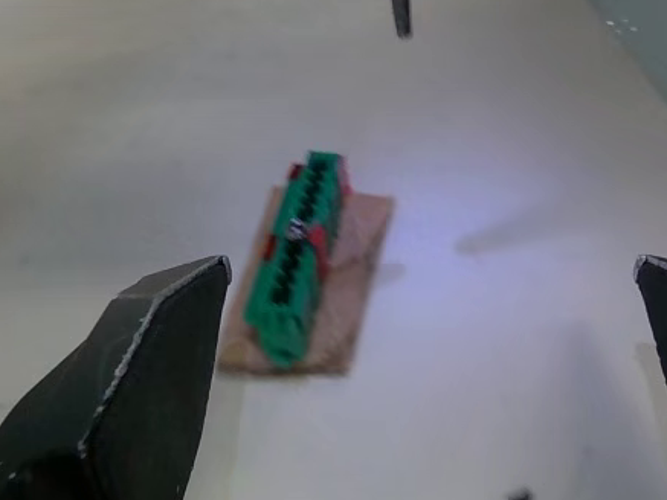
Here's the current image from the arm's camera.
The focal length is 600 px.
Q: I want to know how far point [154, 211] is from the camera. Give it in centimeters. Round it. Number only.
A: 16
Q: How much farther from the camera is point [260, 404] than point [31, 476], in centimeters? Round it. Number only.
A: 6
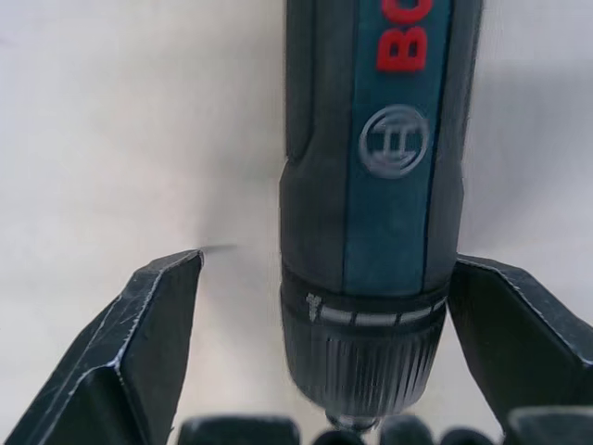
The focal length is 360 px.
Q: I want to know how far point [246, 250] is from the camera. Give it in centimeters. Round it. Number only.
A: 11
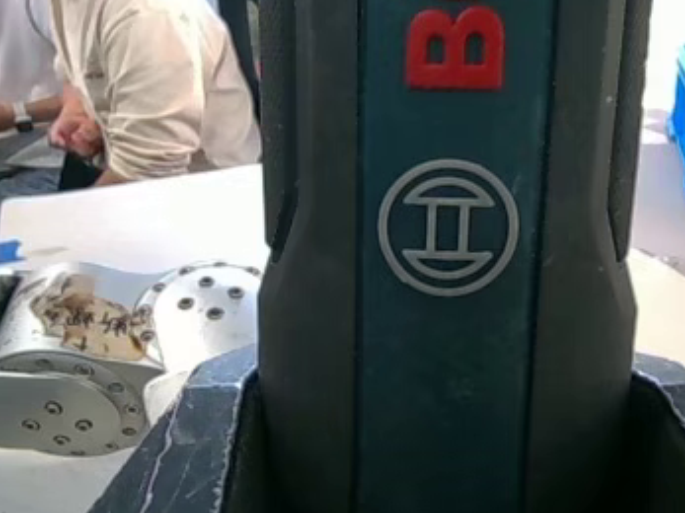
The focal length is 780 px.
Q: I want to know how far point [44, 328] is from the camera. Give it in centimeters. Round it. Number only.
A: 26
